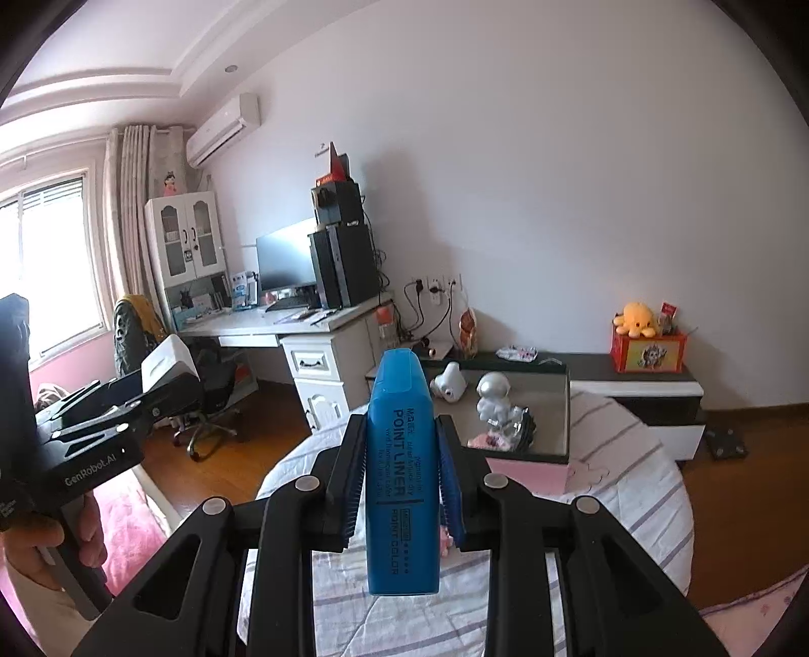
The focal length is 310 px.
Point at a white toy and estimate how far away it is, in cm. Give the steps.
Location: (450, 382)
Edges: (438, 397), (461, 373)
Apparent size = √((461 − 438)² + (397 − 373)²) = 33 px
Actual size ≈ 5.6 cm
Distance from the camera = focal length × actual size / apparent size = 310 × 5.6 / 33 = 52.6 cm
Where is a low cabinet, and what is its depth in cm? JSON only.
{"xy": [647, 389], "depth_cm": 86.1}
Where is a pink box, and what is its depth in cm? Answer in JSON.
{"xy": [526, 473], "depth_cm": 29.5}
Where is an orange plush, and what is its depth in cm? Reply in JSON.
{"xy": [637, 319], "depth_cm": 93.3}
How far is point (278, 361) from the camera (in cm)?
223.7
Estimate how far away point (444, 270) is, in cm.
142.3
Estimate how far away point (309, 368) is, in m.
1.280
